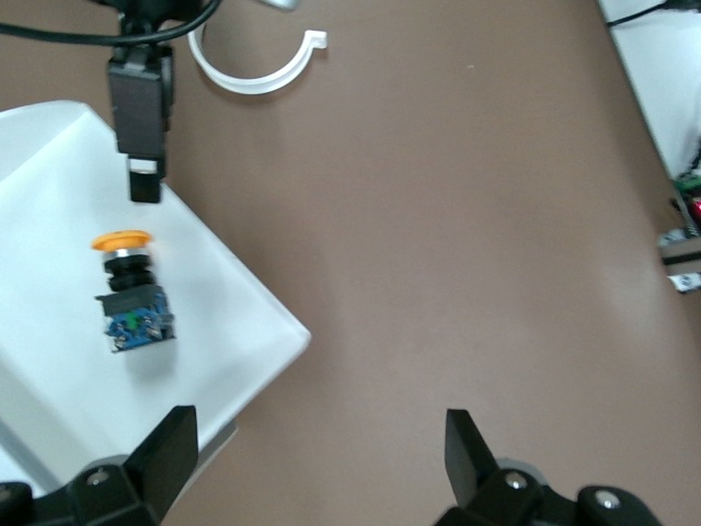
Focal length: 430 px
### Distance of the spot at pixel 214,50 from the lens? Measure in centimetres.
55.3

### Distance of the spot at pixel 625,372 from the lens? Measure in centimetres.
50.4

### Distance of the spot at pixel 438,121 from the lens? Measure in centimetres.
54.2

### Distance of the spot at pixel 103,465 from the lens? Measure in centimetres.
11.0

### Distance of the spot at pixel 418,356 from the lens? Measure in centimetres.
50.7

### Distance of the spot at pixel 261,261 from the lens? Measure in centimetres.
52.0

